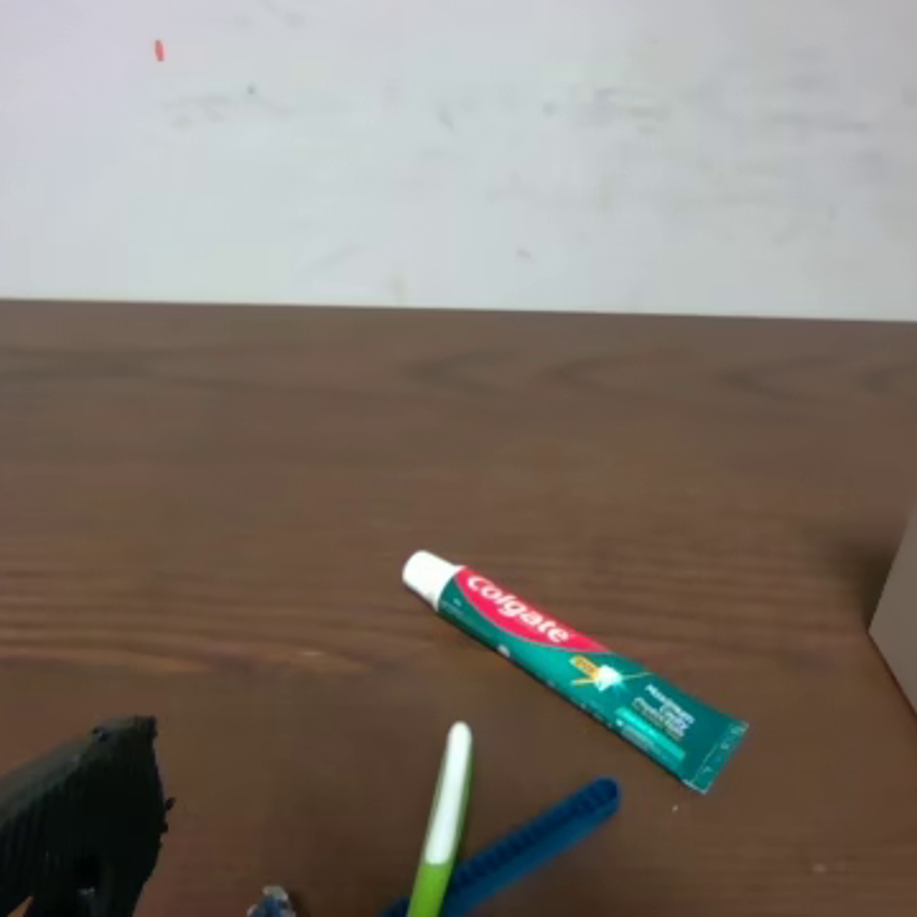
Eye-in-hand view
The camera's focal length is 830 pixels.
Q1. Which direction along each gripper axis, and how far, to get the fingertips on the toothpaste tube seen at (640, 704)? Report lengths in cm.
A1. In the gripper frame, the offset from the fingertips to the toothpaste tube seen at (640, 704) is 3.6 centimeters to the right, 13.3 centimeters down and 15.3 centimeters forward.

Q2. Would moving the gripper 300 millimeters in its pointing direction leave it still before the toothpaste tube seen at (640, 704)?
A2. no

